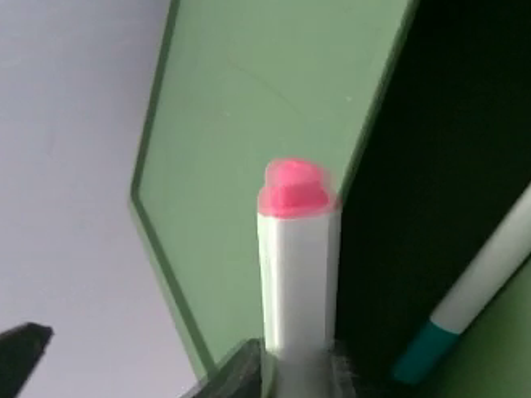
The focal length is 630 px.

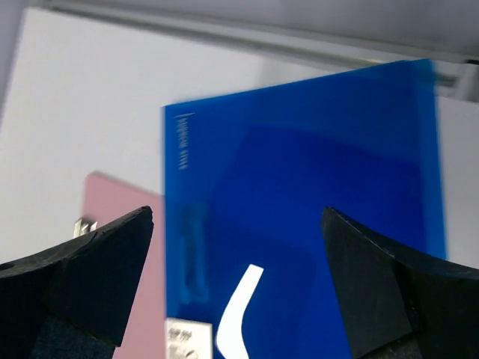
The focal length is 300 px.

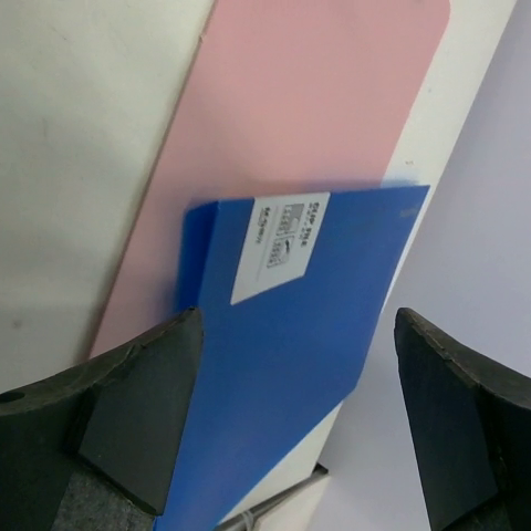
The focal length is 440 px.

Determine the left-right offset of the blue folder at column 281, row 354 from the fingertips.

left: 1.5 cm

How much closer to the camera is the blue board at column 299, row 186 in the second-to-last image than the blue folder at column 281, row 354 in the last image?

4.0 cm

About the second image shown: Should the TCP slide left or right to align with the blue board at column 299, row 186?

right

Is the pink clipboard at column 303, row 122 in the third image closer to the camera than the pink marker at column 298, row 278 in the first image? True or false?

false

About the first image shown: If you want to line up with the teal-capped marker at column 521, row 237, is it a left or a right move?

right

